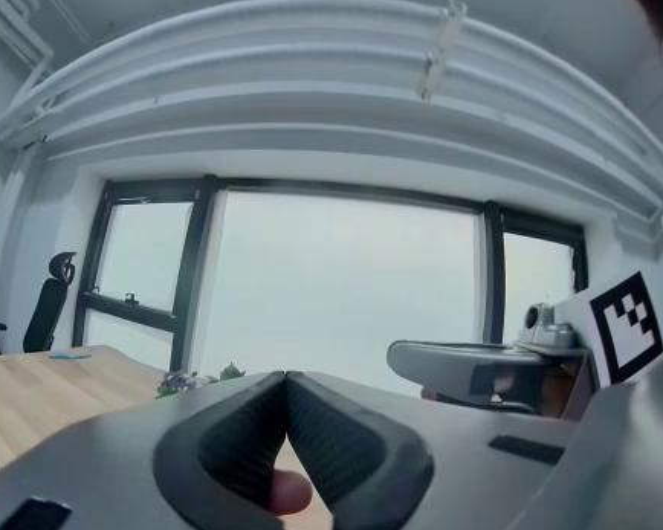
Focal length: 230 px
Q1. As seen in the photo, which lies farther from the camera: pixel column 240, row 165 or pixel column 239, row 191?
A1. pixel column 239, row 191

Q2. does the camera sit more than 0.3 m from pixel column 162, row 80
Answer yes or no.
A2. yes

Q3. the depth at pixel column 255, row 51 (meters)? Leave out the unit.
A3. 0.663

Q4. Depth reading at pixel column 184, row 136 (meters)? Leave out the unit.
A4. 0.966

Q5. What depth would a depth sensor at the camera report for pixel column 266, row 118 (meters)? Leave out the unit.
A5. 0.997

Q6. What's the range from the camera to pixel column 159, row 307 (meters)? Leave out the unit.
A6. 1.125

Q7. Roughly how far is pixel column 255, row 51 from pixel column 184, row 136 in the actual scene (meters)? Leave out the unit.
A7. 0.606

